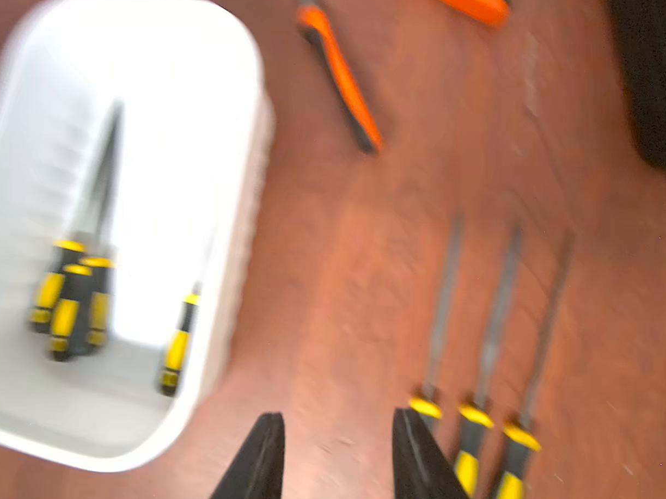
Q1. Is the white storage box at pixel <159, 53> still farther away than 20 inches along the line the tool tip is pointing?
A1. no

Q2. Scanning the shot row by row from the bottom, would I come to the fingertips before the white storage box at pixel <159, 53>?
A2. yes

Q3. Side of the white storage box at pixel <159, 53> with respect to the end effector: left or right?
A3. left

